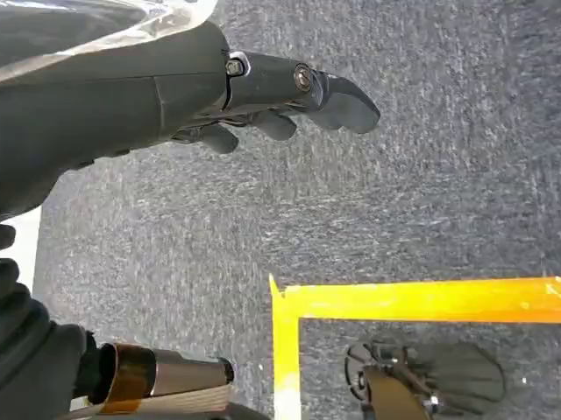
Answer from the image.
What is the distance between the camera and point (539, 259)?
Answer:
20.9 inches from the camera.
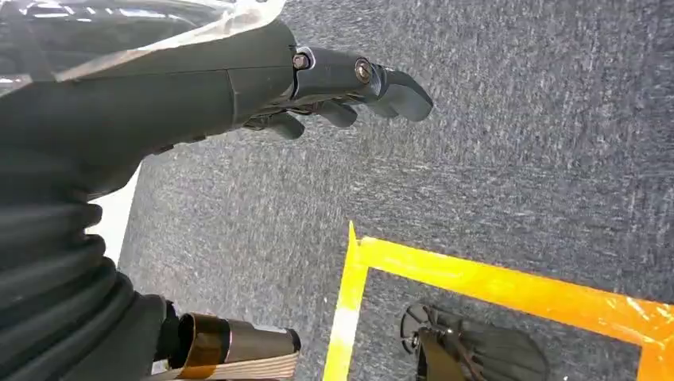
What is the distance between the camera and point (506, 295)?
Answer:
22.5 inches from the camera.
